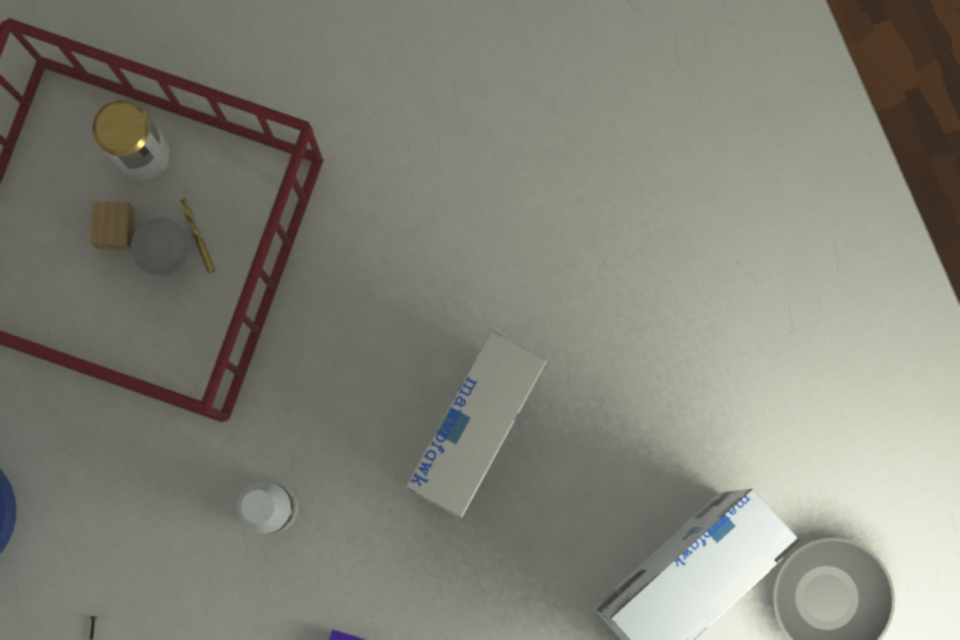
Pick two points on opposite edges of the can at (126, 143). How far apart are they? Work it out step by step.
Actual size ~ 5.0 cm
Edges: (111, 158), (151, 122)
Apparent size = sqrt((151 - 111)**2 + (158 - 122)**2) = 54 px
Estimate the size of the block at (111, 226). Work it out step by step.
Actual size ~ 4.6 cm
Edges: (111, 249), (113, 202)
Apparent size = sqrt((113 - 111)**2 + (249 - 202)**2) = 47 px
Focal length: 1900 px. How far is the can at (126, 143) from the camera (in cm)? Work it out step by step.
Depth = focal length * actual size / apparent size = 1900 * 5.0 / 54 = 175.9 cm
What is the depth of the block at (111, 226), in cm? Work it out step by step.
Depth = focal length * actual size / apparent size = 1900 * 4.6 / 47 = 186.0 cm
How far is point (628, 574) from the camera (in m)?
1.857
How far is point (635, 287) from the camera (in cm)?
188.7
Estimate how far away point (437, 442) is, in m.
1.650
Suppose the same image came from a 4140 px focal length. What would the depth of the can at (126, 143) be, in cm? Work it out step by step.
Depth = focal length * actual size / apparent size = 4140 * 5.0 / 54 = 383.3 cm
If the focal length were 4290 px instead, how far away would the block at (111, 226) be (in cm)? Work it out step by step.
Depth = focal length * actual size / apparent size = 4290 * 4.6 / 47 = 419.9 cm
